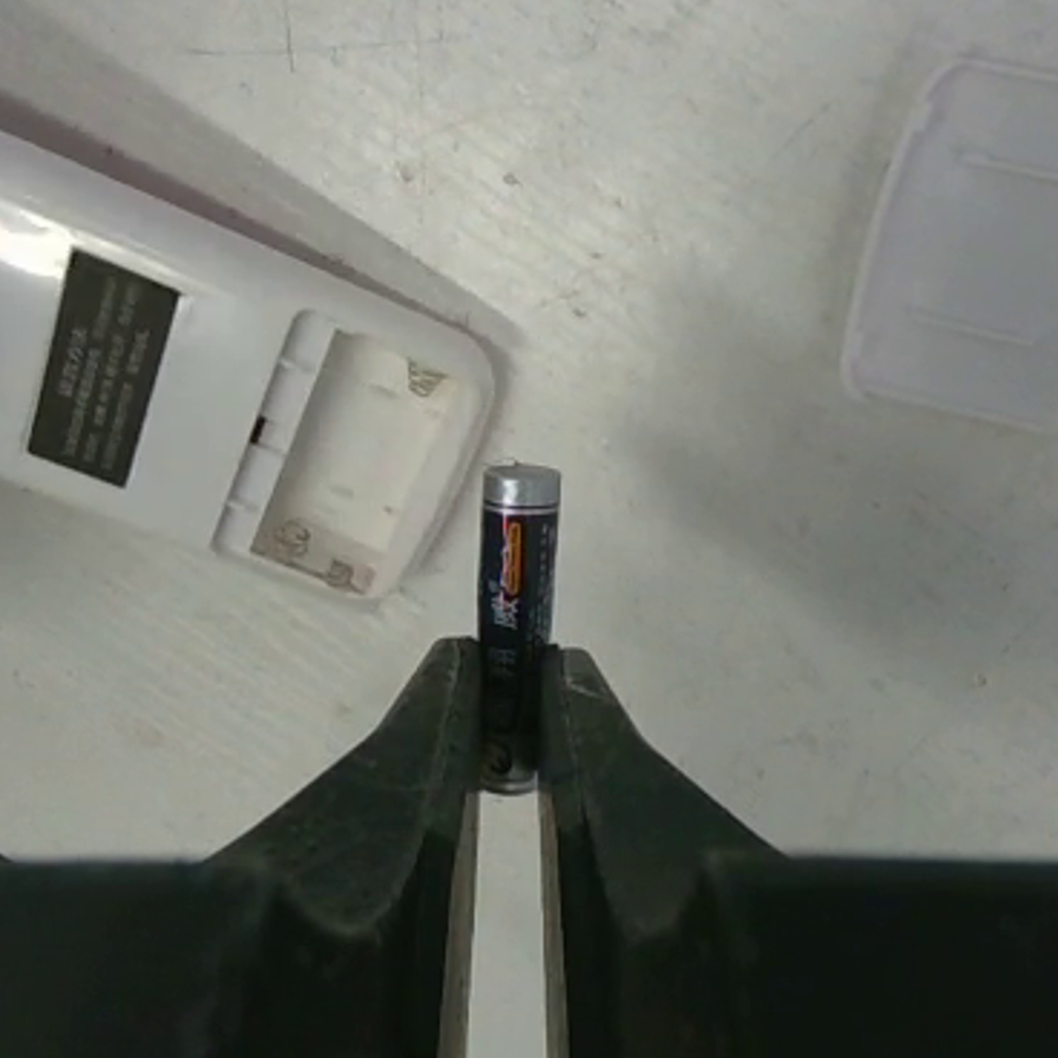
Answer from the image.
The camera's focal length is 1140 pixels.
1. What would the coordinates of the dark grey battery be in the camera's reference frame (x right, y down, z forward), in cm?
(-0.1, -0.4, 13.6)
